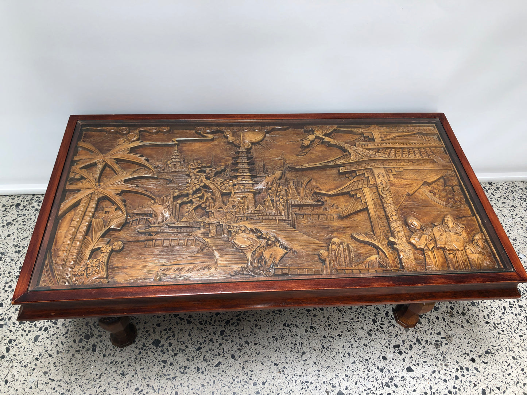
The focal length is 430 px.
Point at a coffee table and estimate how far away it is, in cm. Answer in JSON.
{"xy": [260, 220], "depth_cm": 103.5}
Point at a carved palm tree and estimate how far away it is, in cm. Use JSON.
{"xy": [93, 195], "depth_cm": 105.1}
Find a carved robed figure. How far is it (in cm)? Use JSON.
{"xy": [452, 243], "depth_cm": 100.8}
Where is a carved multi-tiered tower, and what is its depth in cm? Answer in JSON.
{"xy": [244, 175], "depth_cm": 111.3}
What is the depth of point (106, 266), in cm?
95.2
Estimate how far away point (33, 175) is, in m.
1.41
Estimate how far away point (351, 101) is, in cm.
124.5
